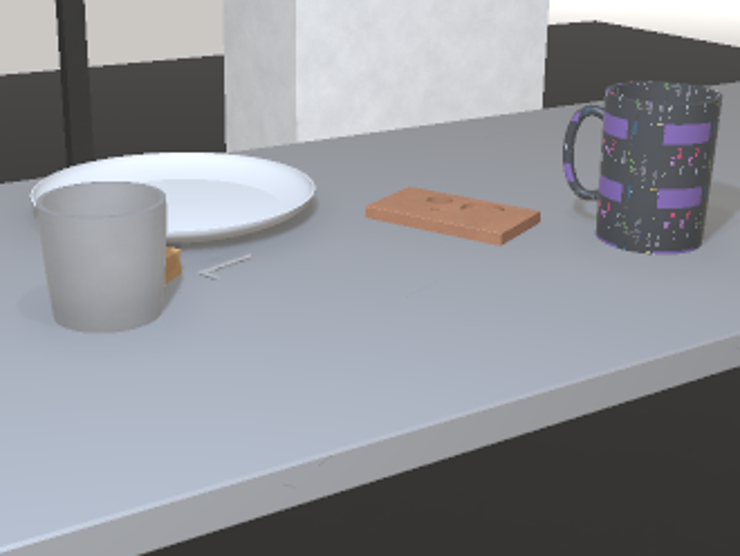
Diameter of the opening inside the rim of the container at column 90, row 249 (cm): 8.6 cm
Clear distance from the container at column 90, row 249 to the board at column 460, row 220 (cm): 27.0 cm
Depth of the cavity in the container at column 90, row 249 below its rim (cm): 8.5 cm
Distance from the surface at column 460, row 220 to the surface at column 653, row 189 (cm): 17.4 cm
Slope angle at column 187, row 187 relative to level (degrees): 1 degree
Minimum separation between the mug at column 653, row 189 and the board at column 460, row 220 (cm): 3.5 cm
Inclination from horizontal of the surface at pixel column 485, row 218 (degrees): 3 degrees
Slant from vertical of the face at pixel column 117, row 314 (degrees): 6 degrees
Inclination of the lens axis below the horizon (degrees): 21 degrees
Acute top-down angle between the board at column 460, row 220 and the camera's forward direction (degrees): 58 degrees
